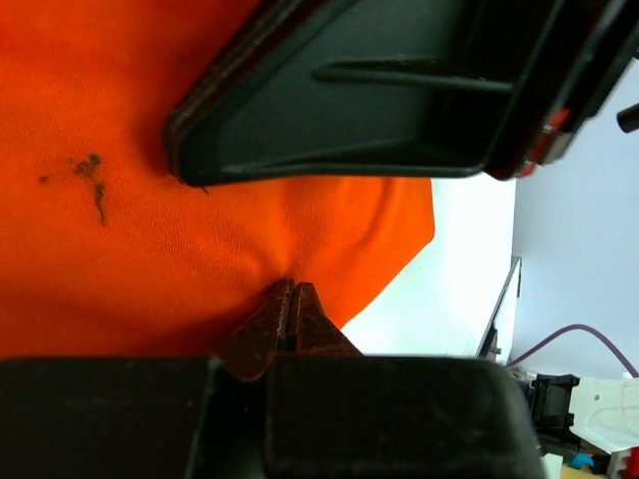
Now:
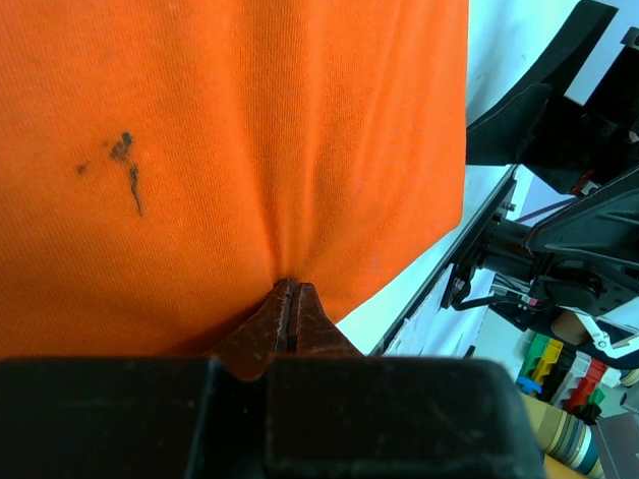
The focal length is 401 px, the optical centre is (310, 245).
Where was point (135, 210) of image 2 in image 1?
moved
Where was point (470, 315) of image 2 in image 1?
hidden
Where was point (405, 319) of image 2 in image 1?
out of view
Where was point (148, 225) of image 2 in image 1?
moved
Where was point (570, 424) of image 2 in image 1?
out of view
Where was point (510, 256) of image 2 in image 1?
hidden
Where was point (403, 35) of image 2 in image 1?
hidden
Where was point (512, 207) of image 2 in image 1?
[497, 353]
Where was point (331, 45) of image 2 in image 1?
hidden
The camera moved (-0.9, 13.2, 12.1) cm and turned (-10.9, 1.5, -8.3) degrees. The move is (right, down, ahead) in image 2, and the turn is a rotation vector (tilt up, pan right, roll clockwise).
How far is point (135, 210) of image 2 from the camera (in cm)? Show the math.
Match in image 1: it moved, so can't triangulate
Estimated depth: about 8.0 cm
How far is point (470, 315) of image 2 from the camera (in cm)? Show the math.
Match in image 1: hidden, so can't triangulate
Estimated depth: about 72.5 cm
